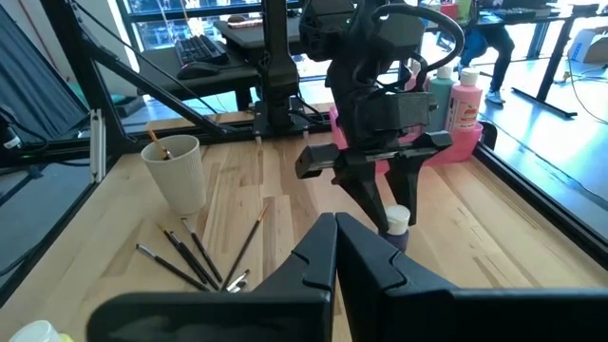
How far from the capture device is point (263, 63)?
0.62 meters

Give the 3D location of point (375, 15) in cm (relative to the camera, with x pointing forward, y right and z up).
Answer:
(28.0, 6.0, 14.2)

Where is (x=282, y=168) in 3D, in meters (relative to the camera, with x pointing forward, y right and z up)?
(0.592, -0.053, 0.005)

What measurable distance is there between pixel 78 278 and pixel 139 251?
0.07m

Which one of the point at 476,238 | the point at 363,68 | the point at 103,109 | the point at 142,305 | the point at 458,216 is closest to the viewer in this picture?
the point at 142,305

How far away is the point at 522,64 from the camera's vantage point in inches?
143.45

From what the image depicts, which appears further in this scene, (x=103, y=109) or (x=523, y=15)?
(x=523, y=15)

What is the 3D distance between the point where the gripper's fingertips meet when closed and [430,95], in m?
0.24

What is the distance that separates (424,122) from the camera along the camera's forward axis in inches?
11.58

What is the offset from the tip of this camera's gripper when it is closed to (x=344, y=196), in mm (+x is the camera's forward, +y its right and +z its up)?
(401, 46, -23)

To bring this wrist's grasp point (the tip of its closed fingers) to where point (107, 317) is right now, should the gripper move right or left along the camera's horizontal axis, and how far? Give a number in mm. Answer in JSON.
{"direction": "left", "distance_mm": 34}

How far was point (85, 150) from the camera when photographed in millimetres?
684

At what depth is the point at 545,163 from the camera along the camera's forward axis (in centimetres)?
200.0

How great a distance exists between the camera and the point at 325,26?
1.187 feet

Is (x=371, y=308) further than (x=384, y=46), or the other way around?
(x=384, y=46)

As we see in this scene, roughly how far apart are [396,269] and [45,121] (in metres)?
3.24

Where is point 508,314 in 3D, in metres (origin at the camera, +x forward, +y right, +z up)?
(0.036, 0.023, -0.017)

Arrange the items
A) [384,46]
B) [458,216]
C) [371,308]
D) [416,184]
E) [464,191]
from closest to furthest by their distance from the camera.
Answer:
1. [371,308]
2. [384,46]
3. [416,184]
4. [458,216]
5. [464,191]

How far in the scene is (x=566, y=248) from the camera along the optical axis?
39.2 cm

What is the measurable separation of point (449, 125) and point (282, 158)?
31.8cm

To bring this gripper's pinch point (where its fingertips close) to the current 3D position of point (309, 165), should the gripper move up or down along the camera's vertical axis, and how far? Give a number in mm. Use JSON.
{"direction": "up", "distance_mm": 24}

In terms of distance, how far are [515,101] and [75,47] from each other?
131.46 inches

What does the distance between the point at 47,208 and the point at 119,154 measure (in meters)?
1.76

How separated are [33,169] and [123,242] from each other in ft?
8.48

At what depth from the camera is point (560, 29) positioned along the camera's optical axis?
2432 mm

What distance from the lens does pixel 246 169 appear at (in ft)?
1.96

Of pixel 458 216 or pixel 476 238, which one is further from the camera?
pixel 458 216
